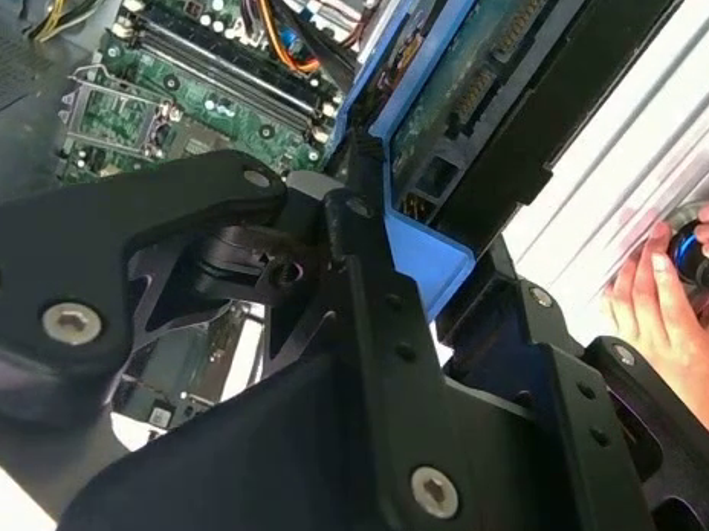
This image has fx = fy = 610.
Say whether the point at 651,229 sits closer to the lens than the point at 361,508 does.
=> Nope
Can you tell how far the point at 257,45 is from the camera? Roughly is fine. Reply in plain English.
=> I'd estimate 394 mm.
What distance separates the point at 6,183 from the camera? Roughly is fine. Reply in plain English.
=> I'd say 398 mm.
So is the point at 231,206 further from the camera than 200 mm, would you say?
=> Nope
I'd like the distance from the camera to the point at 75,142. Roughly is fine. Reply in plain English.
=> The point at 75,142 sits about 456 mm away.
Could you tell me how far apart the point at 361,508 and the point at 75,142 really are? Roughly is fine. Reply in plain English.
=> Around 461 mm.
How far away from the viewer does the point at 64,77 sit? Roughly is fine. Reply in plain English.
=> About 399 mm from the camera.
